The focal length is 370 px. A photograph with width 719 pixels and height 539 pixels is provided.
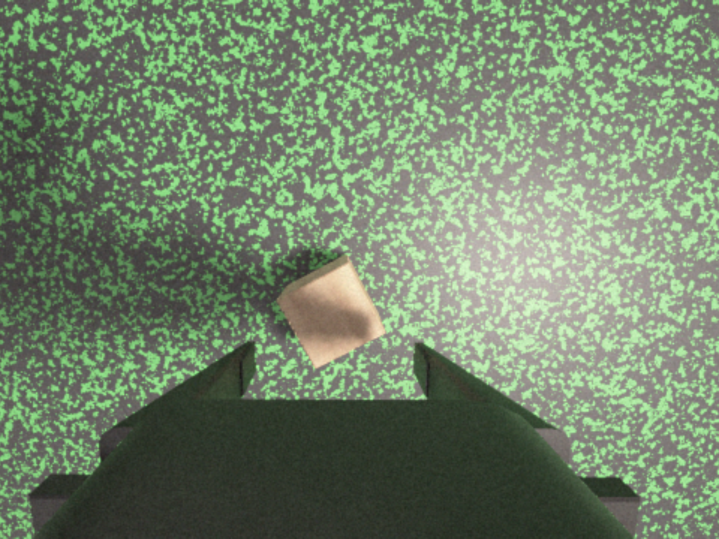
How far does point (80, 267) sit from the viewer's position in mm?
198

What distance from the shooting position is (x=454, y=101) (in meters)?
0.197

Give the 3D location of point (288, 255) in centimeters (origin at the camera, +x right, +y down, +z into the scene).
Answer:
(-4.1, -0.8, 20.4)

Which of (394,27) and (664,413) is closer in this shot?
(394,27)

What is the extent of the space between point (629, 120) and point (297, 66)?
176 millimetres

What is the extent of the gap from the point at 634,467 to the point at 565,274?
0.420 ft

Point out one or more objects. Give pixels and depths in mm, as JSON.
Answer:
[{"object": "block", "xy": [330, 312], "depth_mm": 171}]

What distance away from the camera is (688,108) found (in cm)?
20.5

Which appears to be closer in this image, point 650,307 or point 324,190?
point 324,190

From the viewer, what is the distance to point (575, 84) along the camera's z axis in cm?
20.0

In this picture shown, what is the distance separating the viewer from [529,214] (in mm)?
208

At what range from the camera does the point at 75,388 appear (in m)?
0.208

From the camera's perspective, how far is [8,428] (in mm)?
209

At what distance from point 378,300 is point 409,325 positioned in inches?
0.92

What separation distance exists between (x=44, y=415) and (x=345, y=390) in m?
0.182

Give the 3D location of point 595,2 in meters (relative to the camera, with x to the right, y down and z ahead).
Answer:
(0.117, -0.134, 0.194)

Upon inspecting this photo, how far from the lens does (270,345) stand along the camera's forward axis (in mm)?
211
